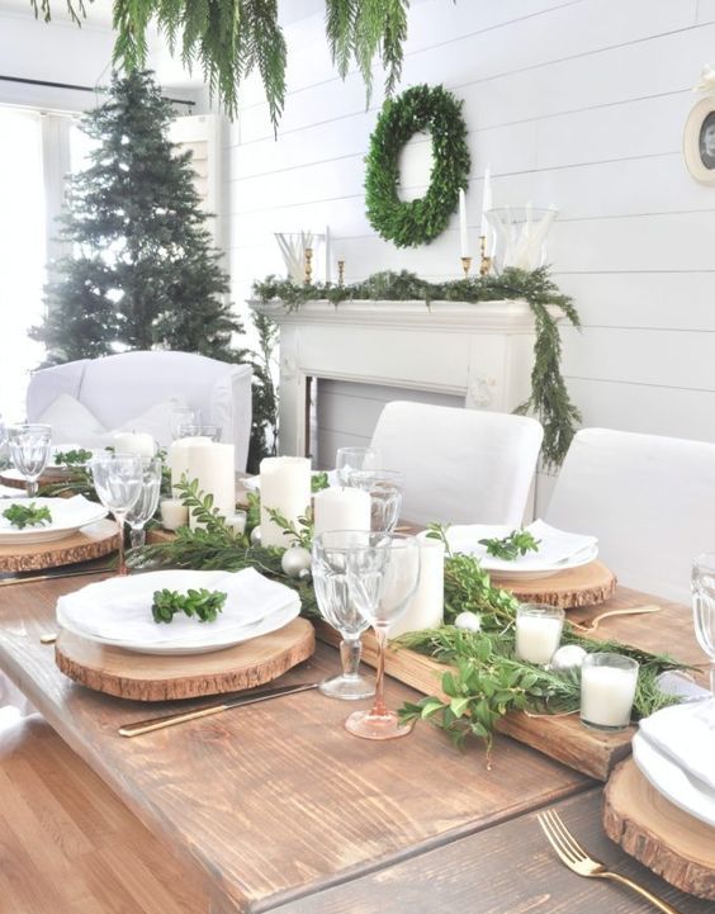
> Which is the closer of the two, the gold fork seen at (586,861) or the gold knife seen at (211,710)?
The gold fork
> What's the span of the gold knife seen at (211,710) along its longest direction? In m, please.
Around 0.21 m
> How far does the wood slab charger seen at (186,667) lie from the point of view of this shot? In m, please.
Around 1.57 m
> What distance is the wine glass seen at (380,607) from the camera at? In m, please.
Around 1.51 m
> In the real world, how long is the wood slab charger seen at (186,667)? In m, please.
Around 0.27 m
